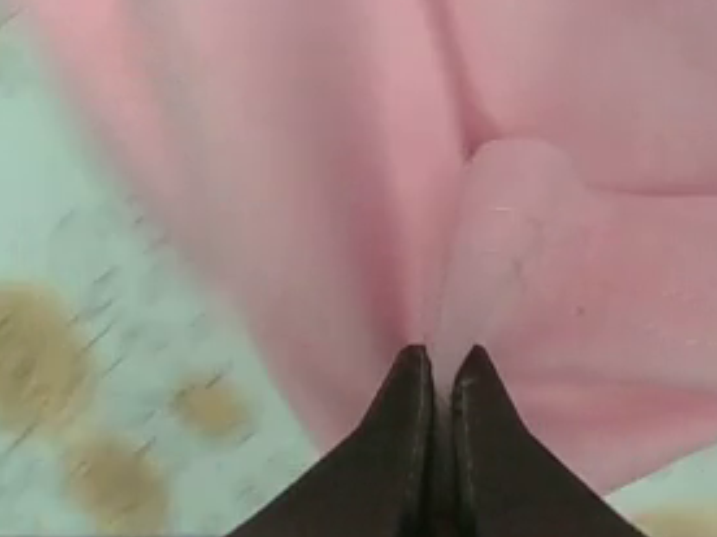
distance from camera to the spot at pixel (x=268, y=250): 20.4 cm
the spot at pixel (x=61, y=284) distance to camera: 25.9 cm
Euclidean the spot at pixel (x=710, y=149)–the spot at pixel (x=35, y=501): 19.6 cm
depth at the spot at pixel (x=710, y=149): 19.2 cm
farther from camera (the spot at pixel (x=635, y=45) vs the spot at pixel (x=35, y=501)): The spot at pixel (x=35, y=501)
